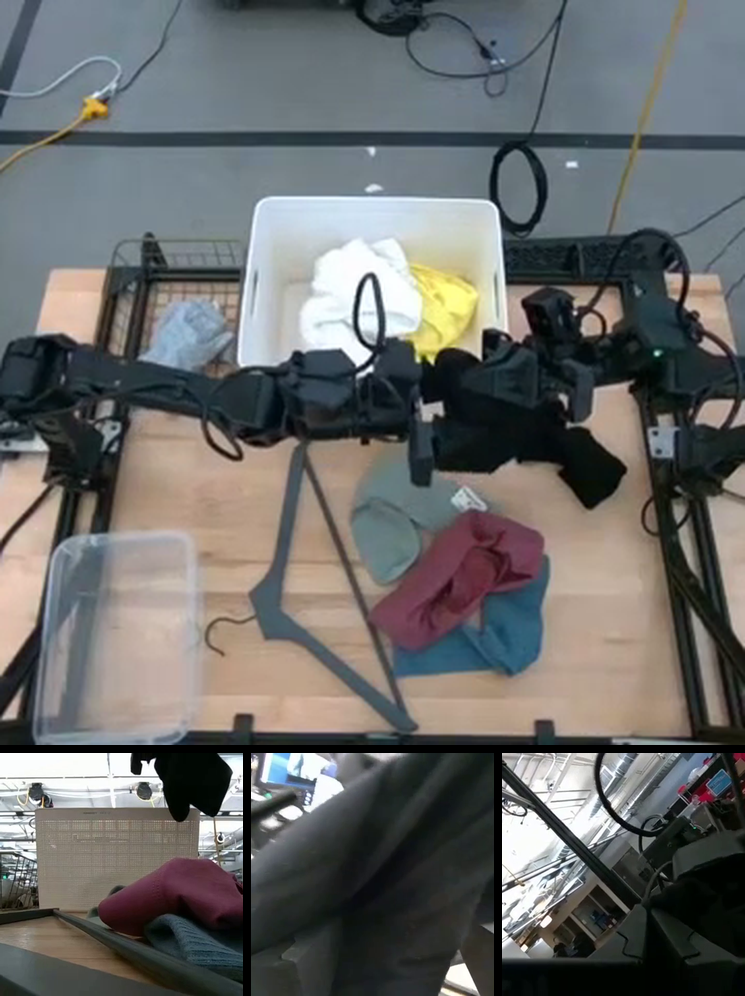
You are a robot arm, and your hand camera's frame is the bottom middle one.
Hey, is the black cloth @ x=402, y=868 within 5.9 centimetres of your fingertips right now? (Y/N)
Y
